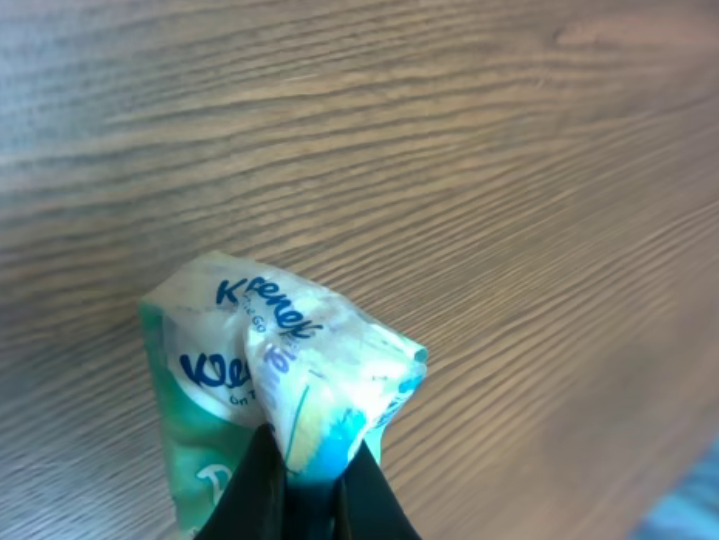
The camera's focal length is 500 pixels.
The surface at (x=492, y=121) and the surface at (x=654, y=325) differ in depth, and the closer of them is the surface at (x=492, y=121).
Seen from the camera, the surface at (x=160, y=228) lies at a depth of 7.6 inches.
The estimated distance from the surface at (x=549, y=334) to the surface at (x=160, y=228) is 10.5 inches.
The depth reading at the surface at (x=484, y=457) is 12.9 inches.
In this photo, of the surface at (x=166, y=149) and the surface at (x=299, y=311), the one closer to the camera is the surface at (x=299, y=311).
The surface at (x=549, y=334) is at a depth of 13.8 inches.
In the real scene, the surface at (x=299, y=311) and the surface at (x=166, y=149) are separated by 5.1 inches, point to point.
